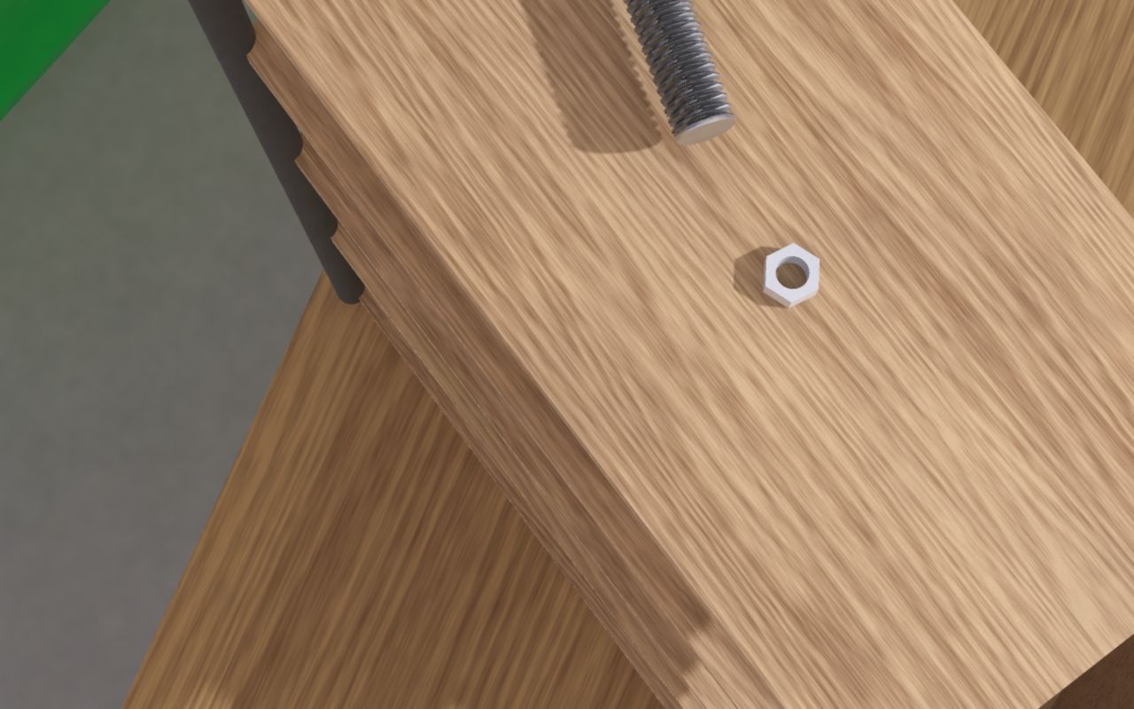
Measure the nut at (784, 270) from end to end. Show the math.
Physical size ~ 1.8 cm
Endpoints: (765, 259), (816, 291)
Size in the image = sqrt((816 - 765)**2 + (291 - 259)**2) = 60 px
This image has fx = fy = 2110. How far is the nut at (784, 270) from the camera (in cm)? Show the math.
Depth = focal length * physical size / size in the image = 2110 * 1.8 / 60 = 63.3 cm
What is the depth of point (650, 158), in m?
0.655
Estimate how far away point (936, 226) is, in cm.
65.0
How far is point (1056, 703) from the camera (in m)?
1.183
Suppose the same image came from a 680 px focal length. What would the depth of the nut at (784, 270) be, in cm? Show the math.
Depth = focal length * physical size / size in the image = 680 * 1.8 / 60 = 20.4 cm
